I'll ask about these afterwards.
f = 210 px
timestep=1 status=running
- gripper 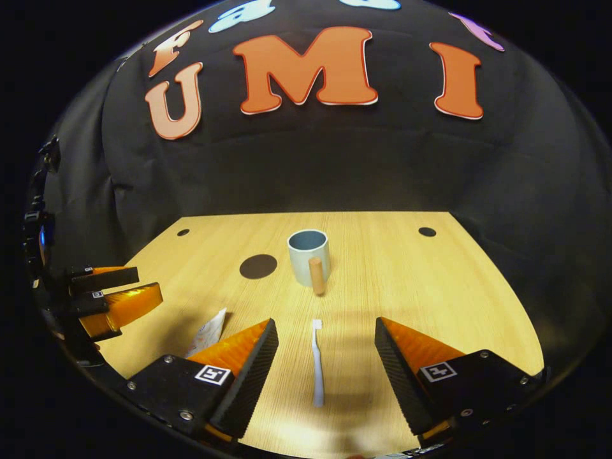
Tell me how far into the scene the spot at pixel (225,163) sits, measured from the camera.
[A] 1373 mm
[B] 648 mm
B
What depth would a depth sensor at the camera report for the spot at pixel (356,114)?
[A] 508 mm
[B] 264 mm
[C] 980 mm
A
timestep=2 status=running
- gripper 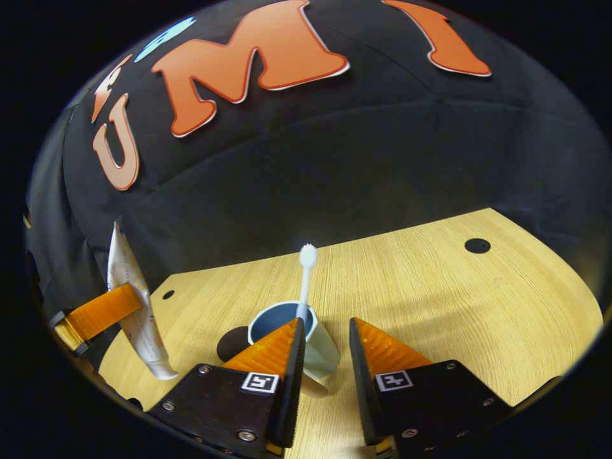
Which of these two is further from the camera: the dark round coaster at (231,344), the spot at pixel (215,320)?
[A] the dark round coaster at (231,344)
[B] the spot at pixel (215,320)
B
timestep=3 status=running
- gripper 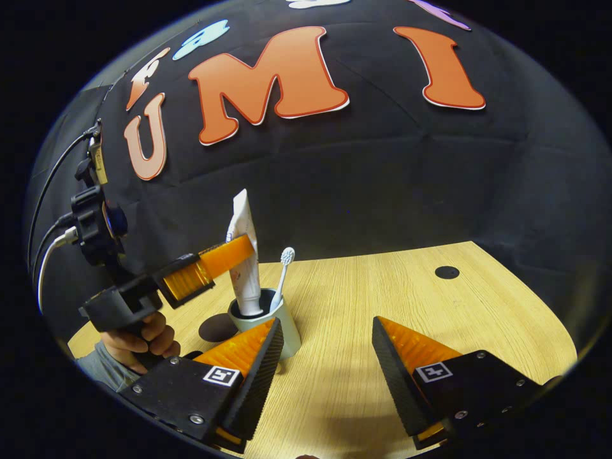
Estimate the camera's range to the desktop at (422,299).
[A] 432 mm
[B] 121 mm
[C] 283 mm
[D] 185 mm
C
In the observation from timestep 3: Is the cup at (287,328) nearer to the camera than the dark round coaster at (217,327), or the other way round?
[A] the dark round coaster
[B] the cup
B
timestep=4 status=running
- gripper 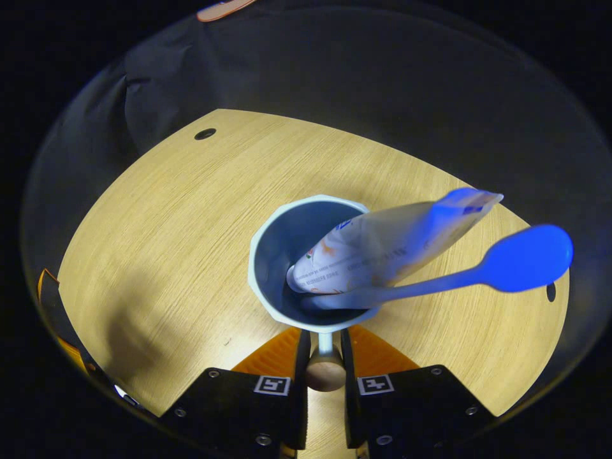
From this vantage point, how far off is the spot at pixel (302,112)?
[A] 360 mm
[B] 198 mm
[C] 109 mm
A
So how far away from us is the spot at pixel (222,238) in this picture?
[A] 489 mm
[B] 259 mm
B
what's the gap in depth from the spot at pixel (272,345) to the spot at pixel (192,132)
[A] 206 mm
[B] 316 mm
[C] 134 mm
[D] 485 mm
B
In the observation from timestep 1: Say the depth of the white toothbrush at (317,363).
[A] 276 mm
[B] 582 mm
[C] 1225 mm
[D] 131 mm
A
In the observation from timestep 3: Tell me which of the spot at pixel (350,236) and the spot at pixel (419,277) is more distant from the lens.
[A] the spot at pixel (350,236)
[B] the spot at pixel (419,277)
A
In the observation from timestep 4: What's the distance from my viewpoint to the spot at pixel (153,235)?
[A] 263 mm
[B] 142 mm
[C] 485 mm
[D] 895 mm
A
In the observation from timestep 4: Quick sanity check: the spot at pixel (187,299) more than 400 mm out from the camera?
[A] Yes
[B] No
B
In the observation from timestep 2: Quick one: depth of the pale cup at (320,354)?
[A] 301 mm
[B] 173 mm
B
